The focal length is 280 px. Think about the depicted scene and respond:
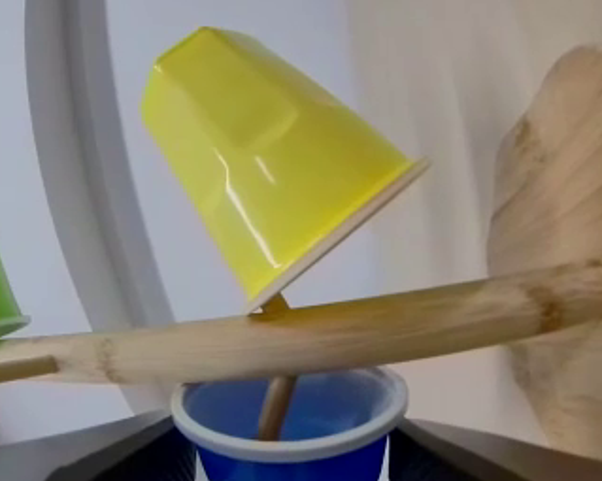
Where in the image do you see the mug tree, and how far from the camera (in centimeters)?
[327, 331], 7.6 centimeters

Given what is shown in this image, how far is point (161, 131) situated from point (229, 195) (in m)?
0.035

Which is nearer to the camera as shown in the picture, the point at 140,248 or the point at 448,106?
the point at 448,106

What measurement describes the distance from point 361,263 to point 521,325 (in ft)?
2.029

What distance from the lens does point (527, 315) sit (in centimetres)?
6.8

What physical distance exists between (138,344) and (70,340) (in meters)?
0.038

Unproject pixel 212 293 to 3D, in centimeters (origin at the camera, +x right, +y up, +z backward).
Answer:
(-24.1, -14.1, -73.9)

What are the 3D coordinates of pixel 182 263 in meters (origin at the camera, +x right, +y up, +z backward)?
(-0.320, -0.057, -0.726)

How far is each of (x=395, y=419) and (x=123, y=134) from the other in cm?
83.9

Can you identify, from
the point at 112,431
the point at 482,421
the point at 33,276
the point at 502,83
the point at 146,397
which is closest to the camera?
the point at 112,431

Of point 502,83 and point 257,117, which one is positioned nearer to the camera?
point 257,117

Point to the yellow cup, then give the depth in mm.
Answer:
(261, 172), 65 mm

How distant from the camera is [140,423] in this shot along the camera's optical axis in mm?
62

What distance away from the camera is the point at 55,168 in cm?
57.4

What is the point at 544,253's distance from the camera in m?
0.101

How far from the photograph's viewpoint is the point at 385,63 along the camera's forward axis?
0.311 meters

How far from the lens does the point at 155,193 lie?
2.264 feet

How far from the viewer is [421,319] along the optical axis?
0.073 meters

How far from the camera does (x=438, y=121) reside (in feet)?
0.691
